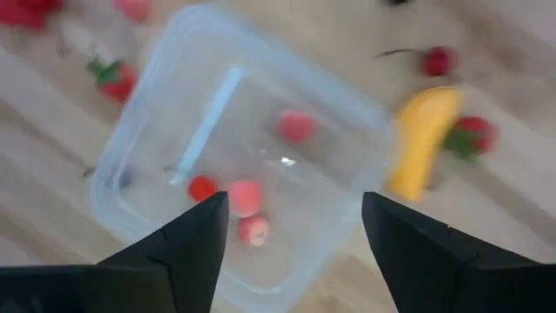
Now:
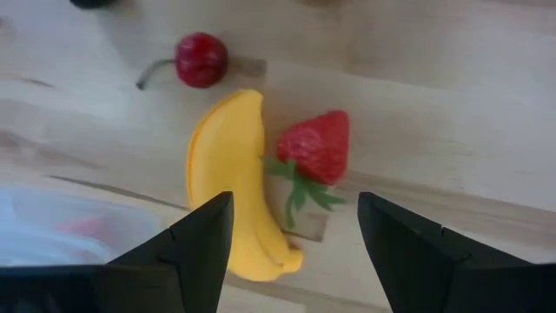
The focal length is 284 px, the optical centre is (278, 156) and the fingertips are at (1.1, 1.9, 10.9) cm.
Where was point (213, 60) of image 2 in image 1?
[441, 65]
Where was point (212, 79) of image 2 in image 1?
[434, 74]
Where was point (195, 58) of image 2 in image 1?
[432, 60]
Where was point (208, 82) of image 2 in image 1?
[432, 74]
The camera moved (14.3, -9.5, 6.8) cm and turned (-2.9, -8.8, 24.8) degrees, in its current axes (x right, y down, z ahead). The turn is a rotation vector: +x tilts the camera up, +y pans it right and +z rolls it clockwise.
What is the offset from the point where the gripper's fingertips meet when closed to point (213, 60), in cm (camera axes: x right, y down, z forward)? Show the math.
In image 1: (441, 65)
Lens distortion: small
With the camera's turn undone = (441, 65) rotated by (2.9, 8.8, -24.8) degrees = (443, -38)
Shift in x = 443 - 213 = 230 px
Pixels from centre = 443 - 278 = 165 px
Depth = (focal length × move right - pixels from centre × move ahead) / shift = (284 × 14.3 - 165 × 6.8) / 230 = (4061.2 - 1122) / 230 = 2939.2 / 230 = 12.8 cm
Right of the camera = (x - centre x) × depth / focal length = (213 - 278) × 12.8 / 284 = -2.9 cm
Down from the camera = (y - centre y) × depth / focal length = (60 - 156) × 12.8 / 284 = -4.3 cm
From the fingertips = (right, down, depth) - fingertips = (-2.9, -4.3, 12.8) - (1.1, 1.9, 10.9) = (-4.0, -6.2, 1.9) cm
Between the fingers? no
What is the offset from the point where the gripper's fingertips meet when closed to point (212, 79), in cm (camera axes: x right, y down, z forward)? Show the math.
In image 1: (434, 74)
Lens distortion: small
With the camera's turn undone = (434, 74) rotated by (2.9, 8.8, -24.8) degrees = (439, -25)
Shift in x = 439 - 212 = 227 px
Pixels from centre = 439 - 278 = 161 px
Depth = (focal length × move right - pixels from centre × move ahead) / shift = (284 × 14.3 - 161 × 6.8) / 227 = (4061.2 - 1094.8) / 227 = 2966.4 / 227 = 13.1 cm
Right of the camera = (x - centre x) × depth / focal length = (212 - 278) × 13.1 / 284 = -3.0 cm
Down from the camera = (y - centre y) × depth / focal length = (79 - 156) × 13.1 / 284 = -3.6 cm
From the fingertips = (right, down, depth) - fingertips = (-3.0, -3.6, 13.1) - (1.1, 1.9, 10.9) = (-4.1, -5.5, 2.2) cm
Between the fingers? no
